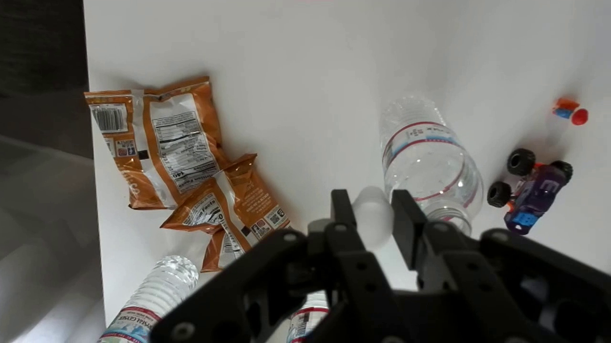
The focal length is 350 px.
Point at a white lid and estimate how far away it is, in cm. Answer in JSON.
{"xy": [373, 218], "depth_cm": 16.7}
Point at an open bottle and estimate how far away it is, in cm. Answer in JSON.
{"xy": [420, 153], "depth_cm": 22.4}
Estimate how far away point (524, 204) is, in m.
0.34
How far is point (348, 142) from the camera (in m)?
0.38
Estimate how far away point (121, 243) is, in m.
0.50
